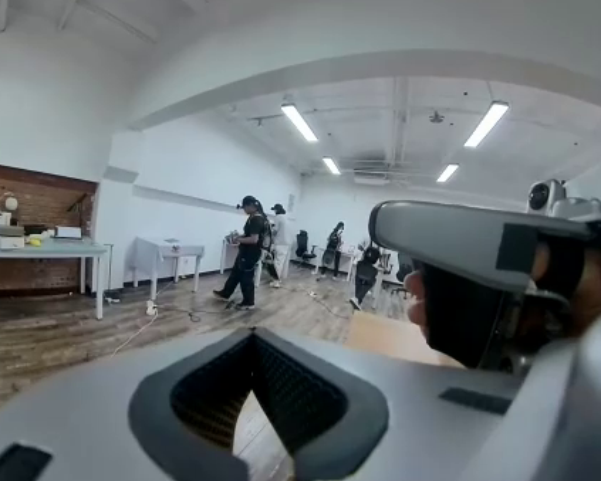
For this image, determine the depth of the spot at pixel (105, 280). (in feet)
It's about 6 feet away.
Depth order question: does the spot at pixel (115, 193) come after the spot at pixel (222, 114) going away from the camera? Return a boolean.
false
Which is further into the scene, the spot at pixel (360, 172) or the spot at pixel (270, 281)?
The spot at pixel (360, 172) is the more distant one.
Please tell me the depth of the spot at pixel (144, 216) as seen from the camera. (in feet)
Its depth is about 8 feet.
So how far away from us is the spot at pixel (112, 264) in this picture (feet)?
Somewhere near 6 feet.
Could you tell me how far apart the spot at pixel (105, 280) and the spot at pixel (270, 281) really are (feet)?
Around 10 feet.
